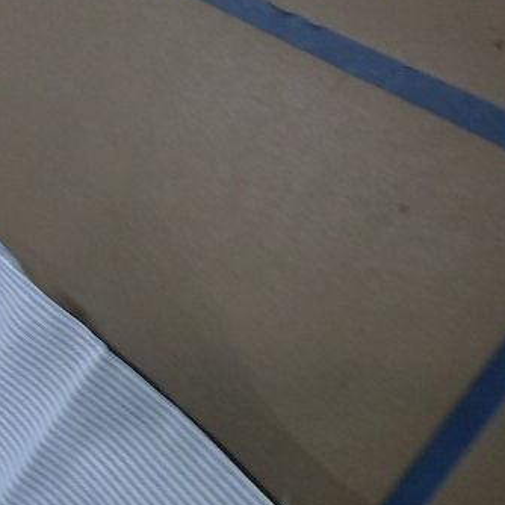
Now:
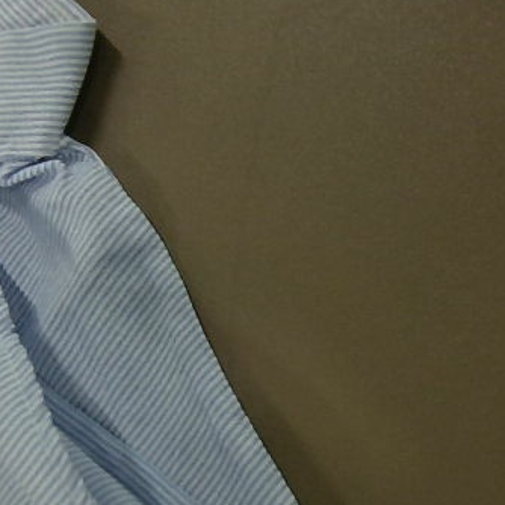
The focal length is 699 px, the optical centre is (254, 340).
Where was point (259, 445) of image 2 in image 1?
out of view
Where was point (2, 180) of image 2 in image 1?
out of view
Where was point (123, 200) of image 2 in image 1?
out of view
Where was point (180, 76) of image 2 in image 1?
out of view
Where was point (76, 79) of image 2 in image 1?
out of view
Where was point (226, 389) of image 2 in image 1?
out of view
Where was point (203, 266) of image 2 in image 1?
out of view
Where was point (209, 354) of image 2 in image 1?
out of view
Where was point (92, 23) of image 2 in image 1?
out of view
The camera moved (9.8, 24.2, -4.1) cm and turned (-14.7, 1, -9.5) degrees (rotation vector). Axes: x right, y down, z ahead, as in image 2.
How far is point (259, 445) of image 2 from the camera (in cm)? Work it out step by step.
In image 1: out of view, so can't triangulate
Estimated depth ≈ 21.2 cm
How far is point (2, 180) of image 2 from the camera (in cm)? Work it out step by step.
In image 1: out of view, so can't triangulate
Estimated depth ≈ 24.4 cm
